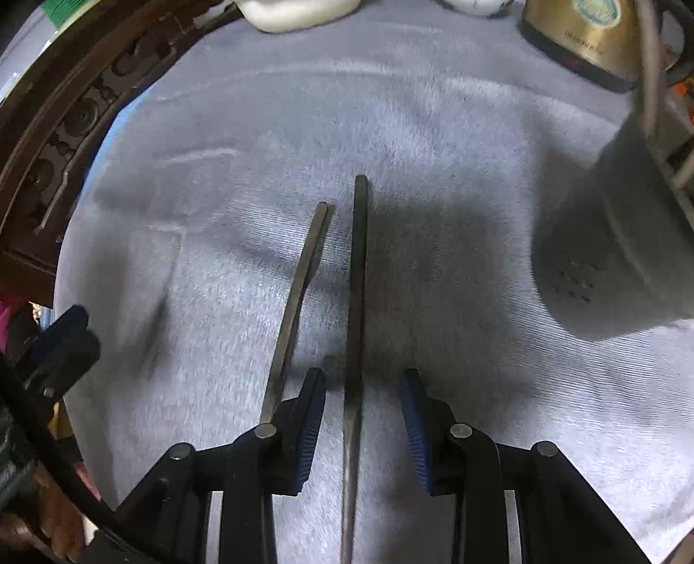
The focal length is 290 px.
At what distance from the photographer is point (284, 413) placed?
87 millimetres

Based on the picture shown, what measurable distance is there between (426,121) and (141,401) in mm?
254

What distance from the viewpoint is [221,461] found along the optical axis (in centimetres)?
6.4

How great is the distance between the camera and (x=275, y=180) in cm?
16.5

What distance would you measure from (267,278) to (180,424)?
0.325 feet

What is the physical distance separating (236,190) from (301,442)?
0.496 feet

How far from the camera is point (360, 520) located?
0.334ft

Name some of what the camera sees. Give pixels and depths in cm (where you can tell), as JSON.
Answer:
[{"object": "grey perforated utensil holder", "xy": [640, 250]}, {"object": "grey tablecloth", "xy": [451, 122], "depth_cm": 15.8}]

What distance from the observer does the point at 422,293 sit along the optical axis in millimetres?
128

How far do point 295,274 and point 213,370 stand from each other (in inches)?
2.65

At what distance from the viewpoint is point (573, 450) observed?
0.091m

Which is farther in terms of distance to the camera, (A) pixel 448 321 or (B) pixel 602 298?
(A) pixel 448 321

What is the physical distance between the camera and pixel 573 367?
4.07 inches

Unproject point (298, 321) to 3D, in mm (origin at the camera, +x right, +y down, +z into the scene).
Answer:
(-23, 18, 135)

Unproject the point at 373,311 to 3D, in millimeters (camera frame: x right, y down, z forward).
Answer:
(12, 13, 129)

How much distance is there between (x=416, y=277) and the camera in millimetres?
131

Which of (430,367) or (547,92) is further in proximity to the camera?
(547,92)
